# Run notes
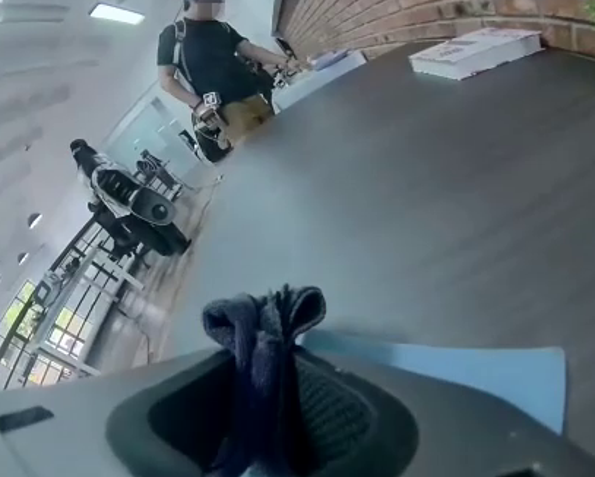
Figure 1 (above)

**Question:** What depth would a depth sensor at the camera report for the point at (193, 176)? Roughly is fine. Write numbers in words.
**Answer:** Four hundred thirty-nine centimetres.

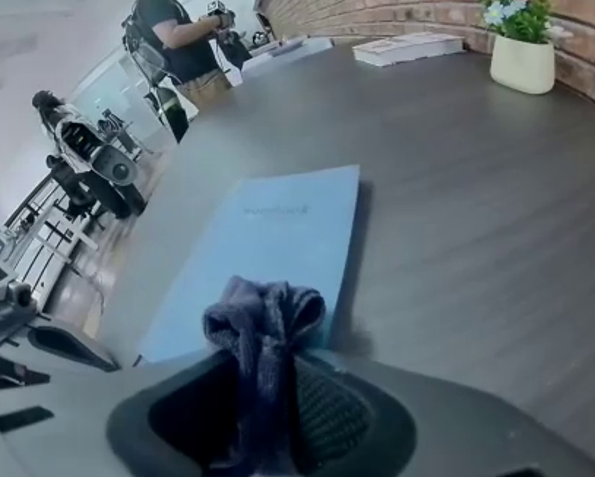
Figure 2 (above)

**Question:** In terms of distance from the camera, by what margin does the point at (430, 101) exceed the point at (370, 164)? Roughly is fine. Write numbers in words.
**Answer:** Five centimetres.

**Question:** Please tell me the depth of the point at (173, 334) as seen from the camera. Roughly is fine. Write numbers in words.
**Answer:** Fifteen centimetres.

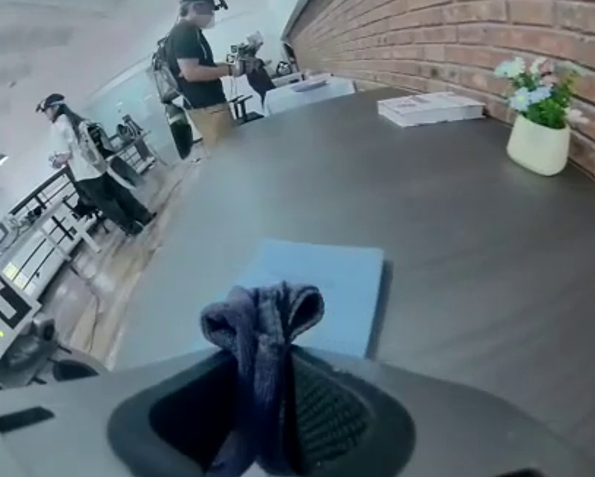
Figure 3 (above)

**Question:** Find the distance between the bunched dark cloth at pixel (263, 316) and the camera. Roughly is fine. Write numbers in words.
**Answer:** Ten centimetres.

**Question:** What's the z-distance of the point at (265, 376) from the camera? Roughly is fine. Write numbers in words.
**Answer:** Nine centimetres.

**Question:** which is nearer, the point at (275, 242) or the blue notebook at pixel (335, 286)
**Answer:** The blue notebook at pixel (335, 286).

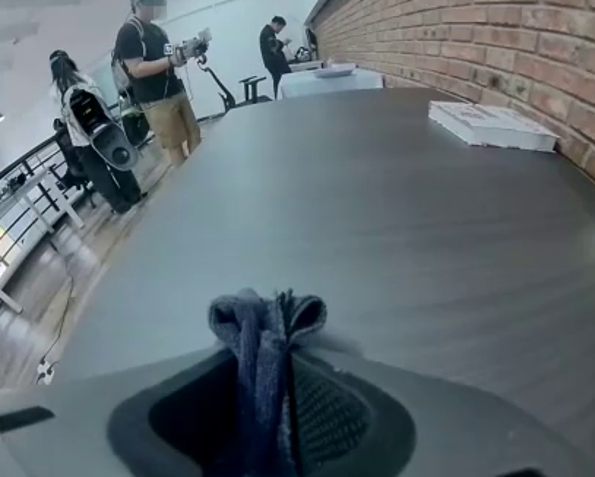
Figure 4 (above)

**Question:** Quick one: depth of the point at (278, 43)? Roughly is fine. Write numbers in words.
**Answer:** Two hundred thirty-nine centimetres.

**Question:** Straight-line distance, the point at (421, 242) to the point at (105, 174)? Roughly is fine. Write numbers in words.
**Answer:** Two hundred fifty-seven centimetres.

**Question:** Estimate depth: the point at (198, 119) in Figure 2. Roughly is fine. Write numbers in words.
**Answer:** Sixty-five centimetres.

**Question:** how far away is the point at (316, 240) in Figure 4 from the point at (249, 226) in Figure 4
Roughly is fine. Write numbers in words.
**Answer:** Eight centimetres.

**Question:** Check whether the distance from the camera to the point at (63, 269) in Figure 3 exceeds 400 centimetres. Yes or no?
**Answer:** No.

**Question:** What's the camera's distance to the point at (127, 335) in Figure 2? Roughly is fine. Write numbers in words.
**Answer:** Eighteen centimetres.

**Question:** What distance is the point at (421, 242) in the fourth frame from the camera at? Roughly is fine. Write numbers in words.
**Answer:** Nineteen centimetres.

